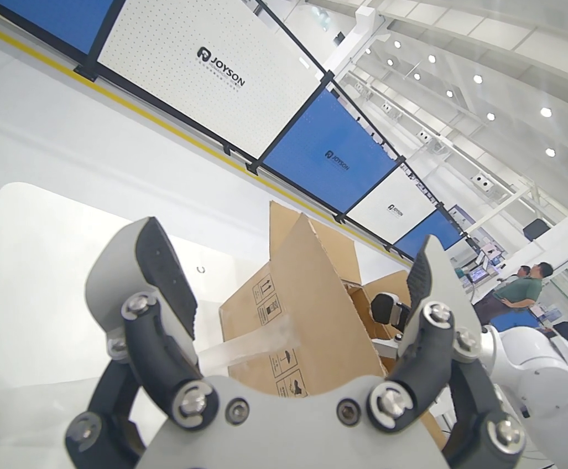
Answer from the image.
Determine the distance from the box located at x=308, y=310 to the spot at x=534, y=359. [m]
0.33 meters

If I drew a straight line from the spot at x=321, y=47 to the spot at x=494, y=244, how long would it be? [m]
7.71 meters

what is distance of the box located at x=308, y=310 to the camera
[m]
0.34 meters

